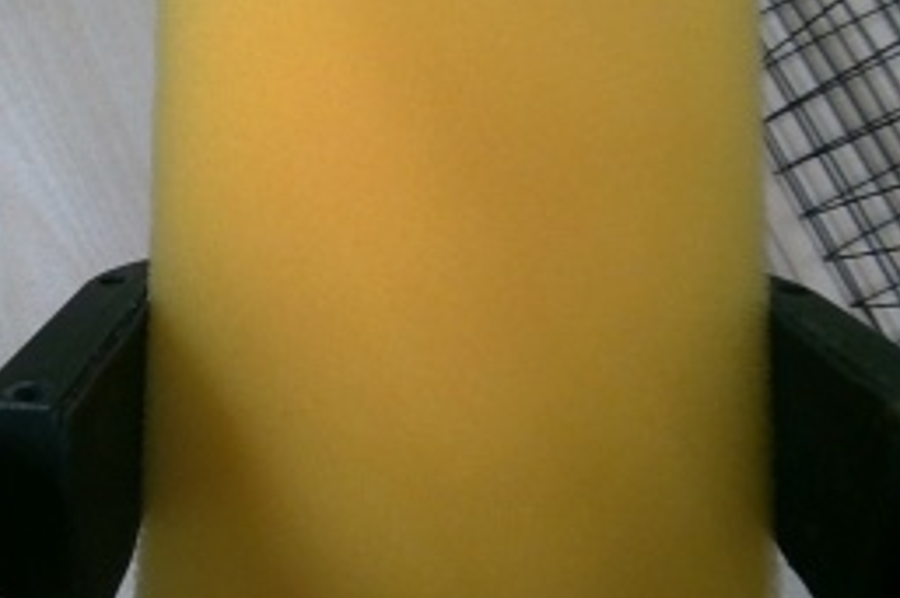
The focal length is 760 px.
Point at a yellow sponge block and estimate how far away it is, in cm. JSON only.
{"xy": [464, 288], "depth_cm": 7.8}
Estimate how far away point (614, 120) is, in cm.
7.9
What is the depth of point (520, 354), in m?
0.078
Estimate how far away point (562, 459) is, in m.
0.077
